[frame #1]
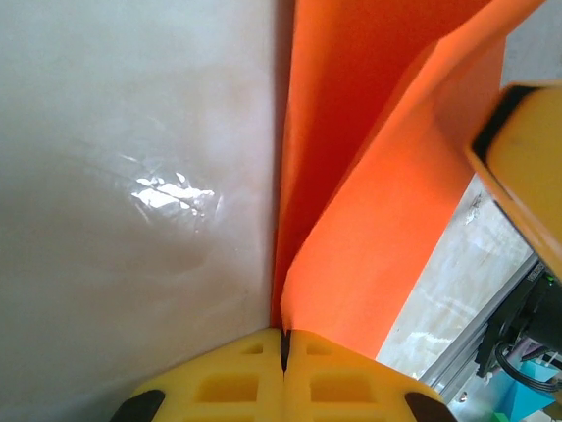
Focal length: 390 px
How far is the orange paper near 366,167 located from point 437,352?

Roughly 0.167 metres.

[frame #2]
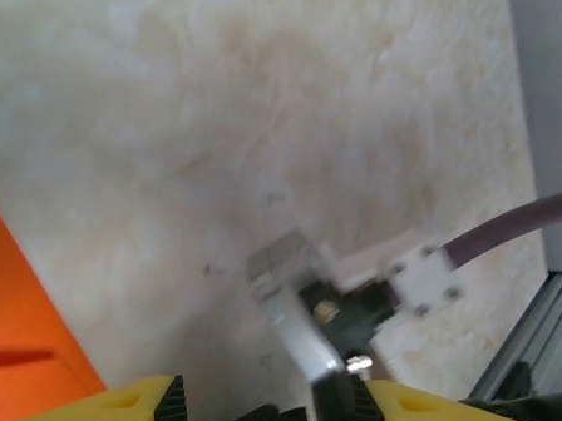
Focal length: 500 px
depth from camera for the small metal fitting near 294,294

Roughly 0.142 metres.

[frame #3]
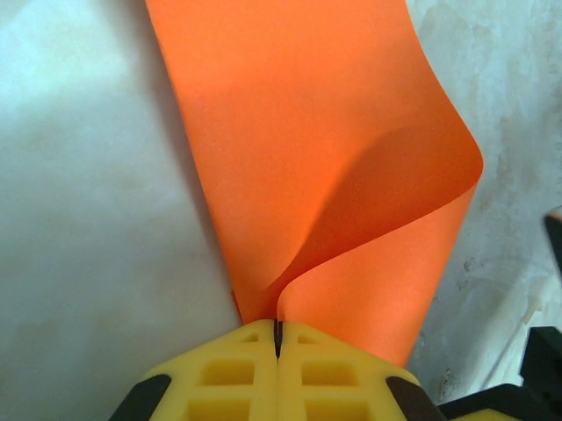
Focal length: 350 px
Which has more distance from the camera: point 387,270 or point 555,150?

Point 555,150.

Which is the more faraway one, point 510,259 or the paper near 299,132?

Point 510,259.

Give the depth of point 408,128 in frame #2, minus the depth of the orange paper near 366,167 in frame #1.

0.263 metres.

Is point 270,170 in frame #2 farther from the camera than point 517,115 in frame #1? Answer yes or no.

Yes.

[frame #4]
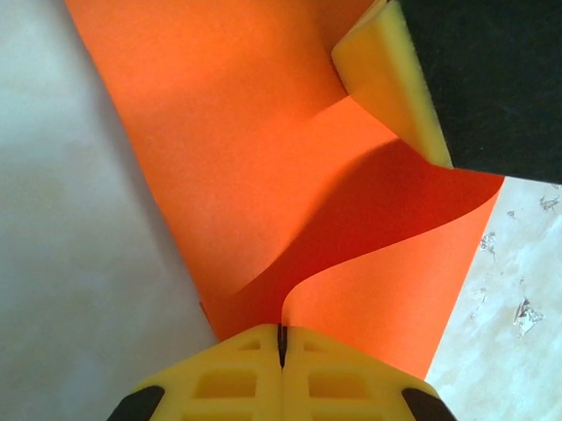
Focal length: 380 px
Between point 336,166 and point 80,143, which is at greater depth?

Point 336,166.

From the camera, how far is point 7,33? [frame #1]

Roughly 0.038 metres.

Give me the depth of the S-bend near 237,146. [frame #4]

Roughly 0.089 metres.

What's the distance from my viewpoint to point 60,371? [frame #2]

Roughly 0.159 metres.

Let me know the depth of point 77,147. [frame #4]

Roughly 0.080 metres.

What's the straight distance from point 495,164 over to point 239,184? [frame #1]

Roughly 0.044 metres.

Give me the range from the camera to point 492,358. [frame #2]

Roughly 0.450 metres.

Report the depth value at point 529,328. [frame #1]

Roughly 0.360 metres.

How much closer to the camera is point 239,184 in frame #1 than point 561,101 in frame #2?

0.543 metres.

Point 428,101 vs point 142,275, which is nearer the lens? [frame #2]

Point 142,275.

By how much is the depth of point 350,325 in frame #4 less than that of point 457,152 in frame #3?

0.022 metres.

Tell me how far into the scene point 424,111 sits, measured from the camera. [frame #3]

Roughly 0.123 metres.

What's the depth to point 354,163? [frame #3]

Roughly 0.107 metres.

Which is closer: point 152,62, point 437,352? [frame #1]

Point 152,62.

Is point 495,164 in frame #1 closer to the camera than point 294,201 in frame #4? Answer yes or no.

Yes.

